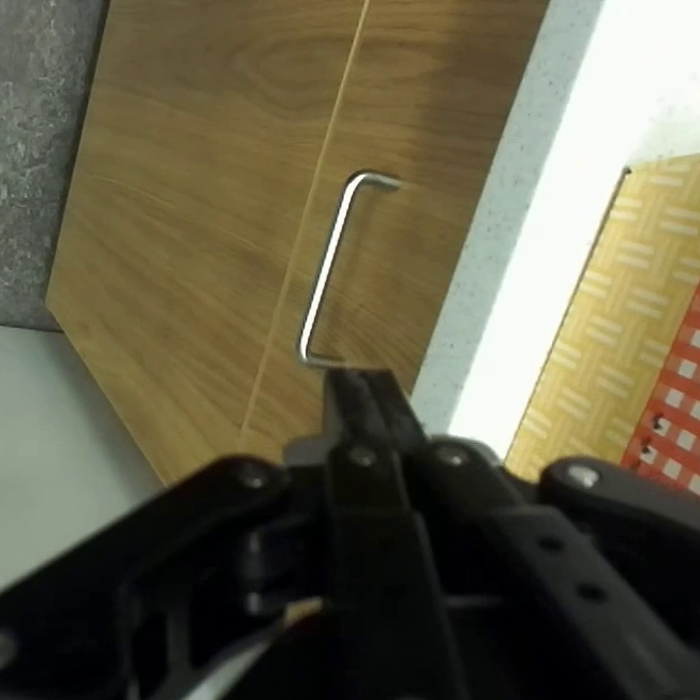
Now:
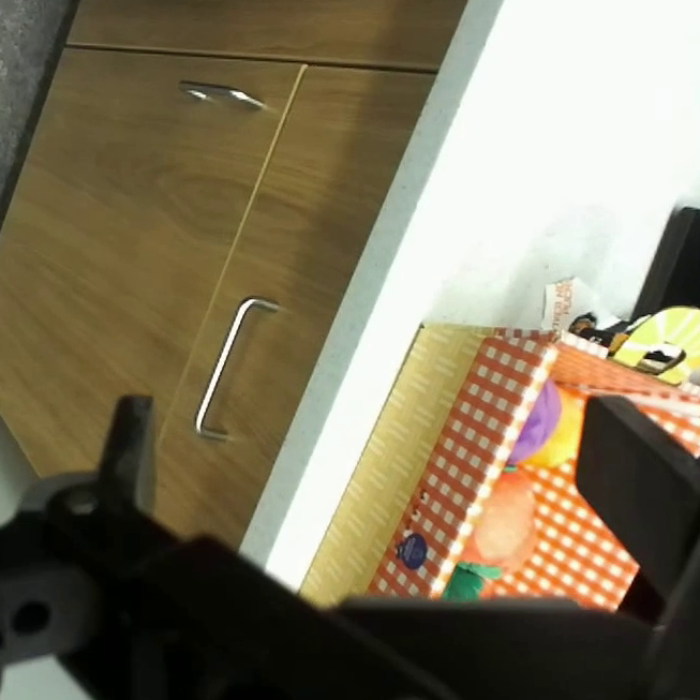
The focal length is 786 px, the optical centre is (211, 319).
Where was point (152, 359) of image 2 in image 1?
[243, 279]
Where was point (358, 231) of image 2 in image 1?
[512, 50]
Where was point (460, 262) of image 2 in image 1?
[683, 66]
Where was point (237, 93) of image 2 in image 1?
out of view
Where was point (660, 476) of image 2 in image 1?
on the gripper
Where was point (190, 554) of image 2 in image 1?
on the gripper
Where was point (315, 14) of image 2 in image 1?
out of view
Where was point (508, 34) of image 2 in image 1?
out of view
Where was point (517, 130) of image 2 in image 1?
out of view
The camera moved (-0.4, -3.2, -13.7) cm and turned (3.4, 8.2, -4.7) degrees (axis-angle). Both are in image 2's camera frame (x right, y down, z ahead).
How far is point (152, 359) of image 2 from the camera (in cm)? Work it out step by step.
In image 1: (243, 279)
Lens distortion: small
Without the rotation = (243, 279) rotated by (-3.4, -8.2, 4.7) degrees = (132, 324)
Parallax in y = 324 - 359 = -35 px
Pixels from centre = 324 - 319 = 5 px
Depth = (focal length · move down - pixels from centre · move ahead) / parallax = (786 · (-3.2) - 5 · (-13.7)) / (-35) = (-2515.2 - (-68.5)) / (-35) = -2446.7 / (-35) = 69.9 cm
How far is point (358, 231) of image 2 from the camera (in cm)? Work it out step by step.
In image 1: (512, 50)
Lens distortion: small
Without the rotation = (512, 50) rotated by (-3.4, -8.2, 4.7) degrees = (403, 131)
Parallax in y = 131 - 231 = -100 px
Pixels from centre = 131 - 319 = -188 px
Depth = (focal length · move down - pixels from centre · move ahead) / parallax = (786 · (-3.2) - (-188) · (-13.7)) / (-100) = (-2515.2 - 2575.6) / (-100) = -5090.8 / (-100) = 50.9 cm
